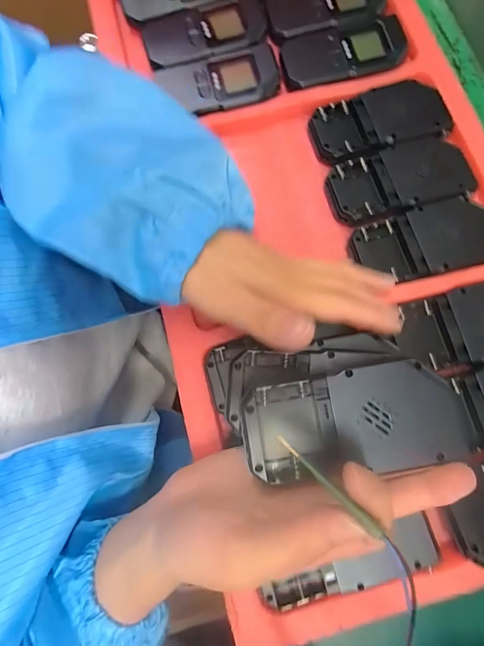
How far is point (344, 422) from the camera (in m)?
0.188
